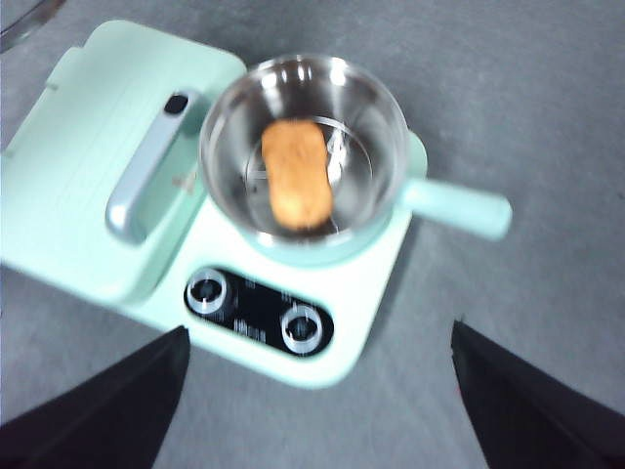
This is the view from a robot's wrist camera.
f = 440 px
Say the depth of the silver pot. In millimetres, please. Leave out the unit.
357
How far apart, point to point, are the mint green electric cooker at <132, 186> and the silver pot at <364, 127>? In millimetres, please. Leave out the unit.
187
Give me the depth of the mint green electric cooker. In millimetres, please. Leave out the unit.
336
